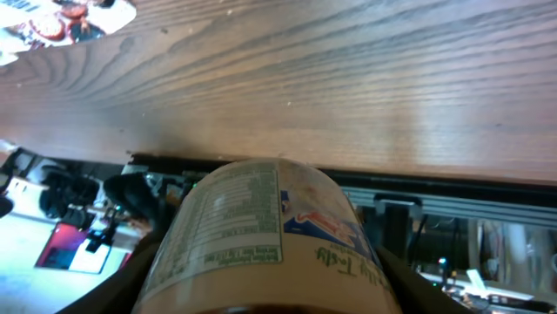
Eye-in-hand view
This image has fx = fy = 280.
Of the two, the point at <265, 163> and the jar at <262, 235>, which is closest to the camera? The jar at <262, 235>
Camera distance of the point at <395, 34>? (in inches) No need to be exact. Approximately 5 inches
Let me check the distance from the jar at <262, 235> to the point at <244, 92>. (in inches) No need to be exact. Approximately 7 inches
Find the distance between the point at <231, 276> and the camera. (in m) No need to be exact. Approximately 0.06 metres
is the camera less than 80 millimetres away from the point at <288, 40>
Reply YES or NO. NO
